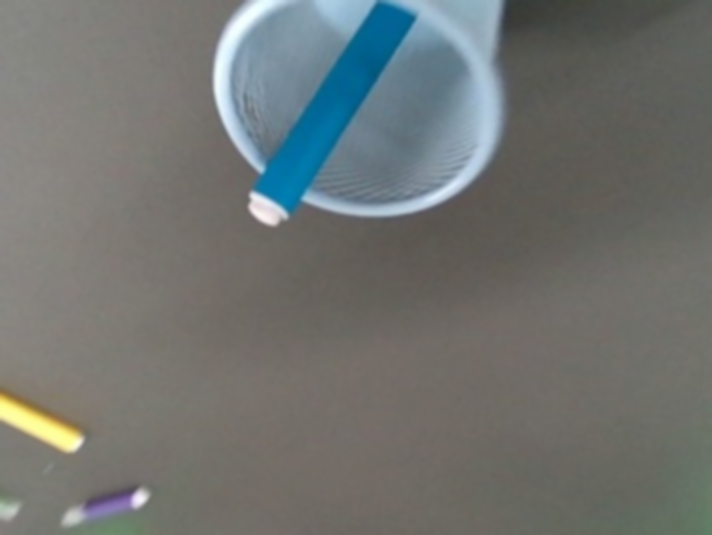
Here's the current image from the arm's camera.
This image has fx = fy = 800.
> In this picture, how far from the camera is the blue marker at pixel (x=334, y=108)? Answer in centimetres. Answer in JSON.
{"estimate_cm": 25.5}
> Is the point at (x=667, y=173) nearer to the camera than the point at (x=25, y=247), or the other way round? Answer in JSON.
{"estimate": "point at (x=667, y=173)"}
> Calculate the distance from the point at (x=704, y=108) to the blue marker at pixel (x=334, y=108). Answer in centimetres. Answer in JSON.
{"estimate_cm": 17.0}
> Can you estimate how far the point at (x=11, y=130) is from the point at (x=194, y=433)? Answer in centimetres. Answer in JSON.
{"estimate_cm": 29.1}
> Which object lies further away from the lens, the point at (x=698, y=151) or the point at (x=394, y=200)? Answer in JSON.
{"estimate": "point at (x=698, y=151)"}
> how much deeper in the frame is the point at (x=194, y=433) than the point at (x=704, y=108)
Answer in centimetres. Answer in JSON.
{"estimate_cm": 28.4}
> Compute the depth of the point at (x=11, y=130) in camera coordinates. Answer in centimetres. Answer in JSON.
{"estimate_cm": 41.5}
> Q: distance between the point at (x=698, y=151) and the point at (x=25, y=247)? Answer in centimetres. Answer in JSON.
{"estimate_cm": 37.8}
